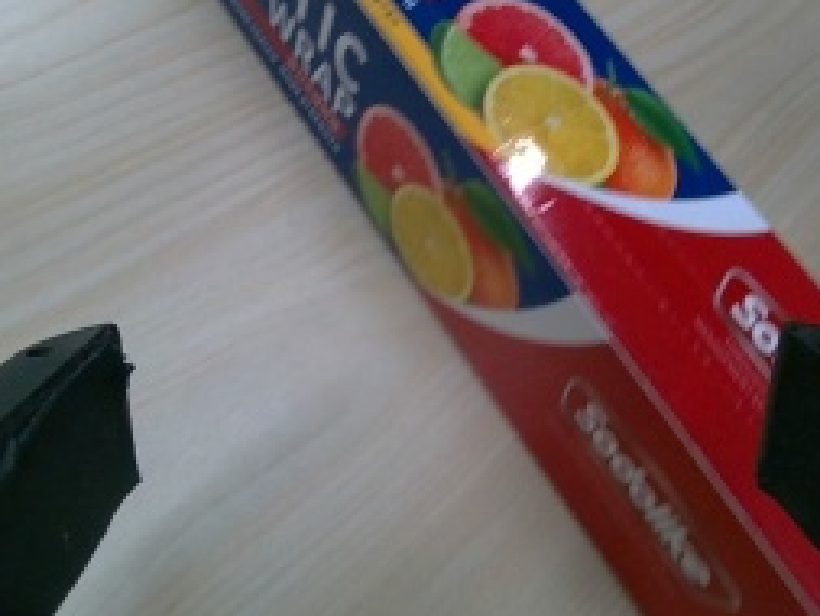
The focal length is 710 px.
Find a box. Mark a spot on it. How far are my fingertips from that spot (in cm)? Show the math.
Where the fingertips would meet: pixel (436, 355), depth ≈ 11.4 cm
Box: pixel (610, 283), depth ≈ 14.1 cm
Ahead = object depth − fingertip depth = 14.1 − 11.4 = 2.7 cm
Right of the fingertips ≈ 3.7 cm
Down from the fingertips ≈ -1.2 cm
Straight-line distance = √(ahead² + right² + down²) = √(2.7² + 3.7² + (-1.2)²) = 4.7 cm
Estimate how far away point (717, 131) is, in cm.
23.9
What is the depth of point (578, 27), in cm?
16.7
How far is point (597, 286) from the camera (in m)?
0.140
